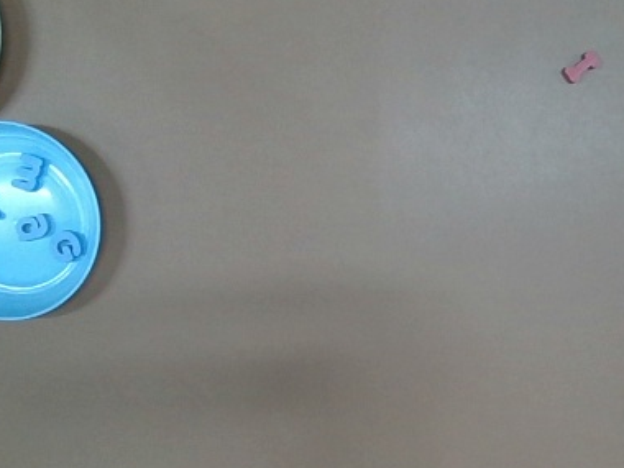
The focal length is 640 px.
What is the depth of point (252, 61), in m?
0.627
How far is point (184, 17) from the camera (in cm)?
62.6
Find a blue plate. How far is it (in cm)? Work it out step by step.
Location: (2, 202)
Edge pixels: (4, 122), (4, 319)
Size in pixels = 319 - 122 = 197 px
Actual size ~ 19.7 cm
Distance = focal length * actual size / size in pixels = 640 * 19.7 / 197 = 64.0 cm
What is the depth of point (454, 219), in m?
0.633
